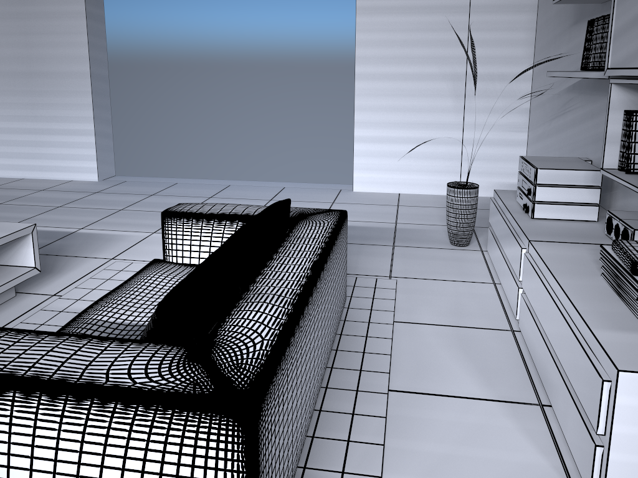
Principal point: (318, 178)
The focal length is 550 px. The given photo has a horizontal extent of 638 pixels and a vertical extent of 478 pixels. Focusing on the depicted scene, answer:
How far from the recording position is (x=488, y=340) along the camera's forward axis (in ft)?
8.28

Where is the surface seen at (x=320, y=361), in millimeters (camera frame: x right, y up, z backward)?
(6, -655, -1961)

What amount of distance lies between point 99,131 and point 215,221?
13.4 feet

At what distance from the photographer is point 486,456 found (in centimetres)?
176

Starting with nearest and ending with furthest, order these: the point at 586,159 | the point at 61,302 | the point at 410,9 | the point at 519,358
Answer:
the point at 519,358 → the point at 61,302 → the point at 586,159 → the point at 410,9

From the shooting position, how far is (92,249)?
12.4ft

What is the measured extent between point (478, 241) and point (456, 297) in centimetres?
110

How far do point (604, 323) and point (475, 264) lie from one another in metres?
1.83

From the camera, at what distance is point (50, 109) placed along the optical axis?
6032mm

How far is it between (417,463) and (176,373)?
93 centimetres

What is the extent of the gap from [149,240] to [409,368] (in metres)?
2.37

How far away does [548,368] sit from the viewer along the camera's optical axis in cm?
202

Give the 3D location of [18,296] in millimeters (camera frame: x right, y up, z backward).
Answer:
(-1639, -647, -2995)

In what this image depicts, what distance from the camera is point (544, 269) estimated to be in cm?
224

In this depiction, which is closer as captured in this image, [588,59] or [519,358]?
[519,358]

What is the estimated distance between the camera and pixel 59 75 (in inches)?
234

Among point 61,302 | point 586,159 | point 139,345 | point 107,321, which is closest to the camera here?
point 139,345

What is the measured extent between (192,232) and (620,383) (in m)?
1.84

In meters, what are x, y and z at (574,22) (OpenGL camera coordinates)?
(1.80, 1.09, -3.86)

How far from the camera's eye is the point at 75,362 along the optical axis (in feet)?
4.18

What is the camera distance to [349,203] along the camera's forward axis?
16.9ft

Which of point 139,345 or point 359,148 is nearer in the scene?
point 139,345

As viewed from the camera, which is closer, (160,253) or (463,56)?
(160,253)
